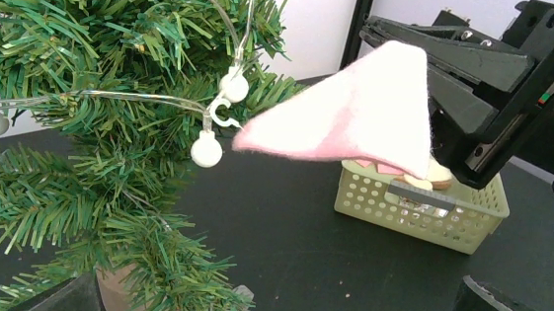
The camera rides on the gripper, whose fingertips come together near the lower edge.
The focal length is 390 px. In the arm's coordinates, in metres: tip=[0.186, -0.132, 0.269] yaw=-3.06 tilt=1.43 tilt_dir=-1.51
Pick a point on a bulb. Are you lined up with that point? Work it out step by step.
Bulb: pixel (206, 152)
Where the gripper would land if lowered straight down: below the picture
Gap right in the picture ≈ -0.033 m
Gap up in the picture ≈ 0.103 m
Picture right, in the arm's axes = (cos(yaw), sin(yaw)) = (cos(-3.06), sin(-3.06)) = (-0.997, -0.082)
Picture up, in the arm's axes = (-sin(yaw), cos(yaw)) = (0.082, -0.997)
Move = gap right × picture right + gap up × picture up = -0.033 × (-0.997, -0.082) + 0.103 × (0.082, -0.997) = (0.041, -0.100) m
Goal = tip + move = (0.186, -0.132) + (0.041, -0.100) = (0.227, -0.232) m
Length of the move = √(0.041² + (-0.100)²) = 0.108 m
Lined up (within 0.02 m)? 0.108 ≥ 0.02, so no
